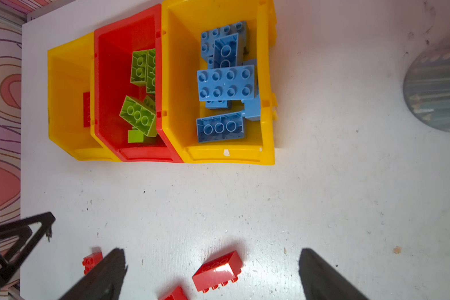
Is the stray blue brick near 223,127 misaligned with the gripper's forward direction by a distance of more than 0.8 cm? (Y/N)
Y
Image-space vertical direction needed to move the red lego near 219,271 onto the stray blue brick near 223,127: up or down?
up
is the robot's gripper to the right of the red lego near 219,271? (Y/N)
N
